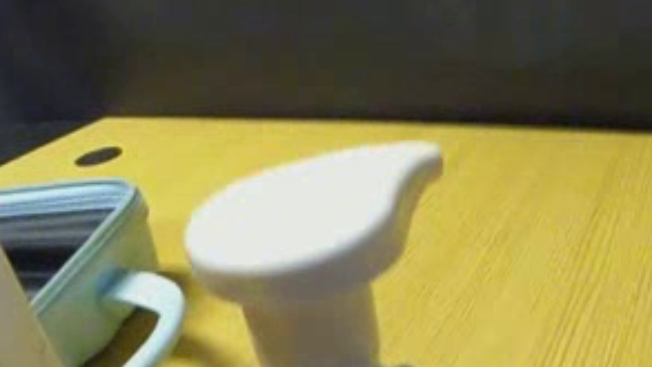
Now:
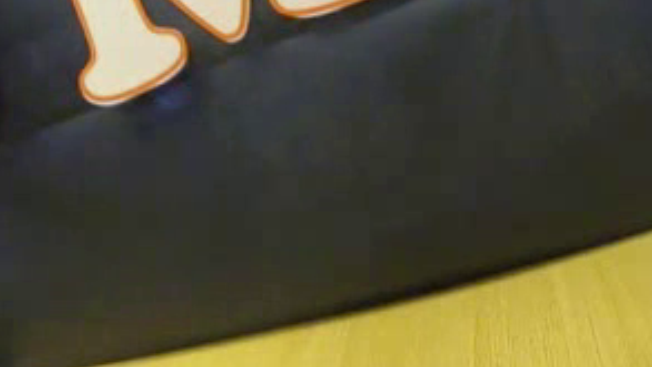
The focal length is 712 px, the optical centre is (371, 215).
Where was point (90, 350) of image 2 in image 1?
[196, 101]
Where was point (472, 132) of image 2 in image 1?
out of view
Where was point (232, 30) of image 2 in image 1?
out of view
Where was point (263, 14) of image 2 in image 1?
out of view
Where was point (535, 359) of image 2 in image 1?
out of view
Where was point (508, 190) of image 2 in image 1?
out of view
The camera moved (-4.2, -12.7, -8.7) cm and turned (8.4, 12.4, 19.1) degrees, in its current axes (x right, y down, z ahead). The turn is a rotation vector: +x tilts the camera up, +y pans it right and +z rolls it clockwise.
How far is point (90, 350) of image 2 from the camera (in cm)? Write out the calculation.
In image 1: (196, 101)
Lens distortion: too large to triangulate
Depth by eye ≈ 86.7 cm
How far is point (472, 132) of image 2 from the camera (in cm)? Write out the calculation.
In image 1: out of view, so can't triangulate
Depth by eye ≈ 70.6 cm
